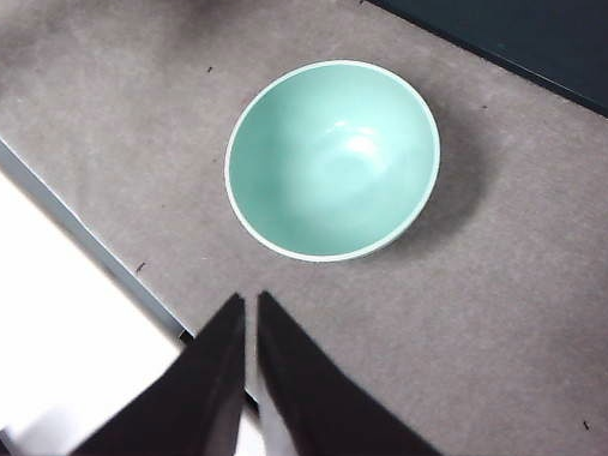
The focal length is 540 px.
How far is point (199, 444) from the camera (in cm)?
7.0
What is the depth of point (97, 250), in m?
0.40
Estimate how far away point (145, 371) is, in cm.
35.4
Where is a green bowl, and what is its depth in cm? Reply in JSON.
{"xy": [332, 155], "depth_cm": 35.6}
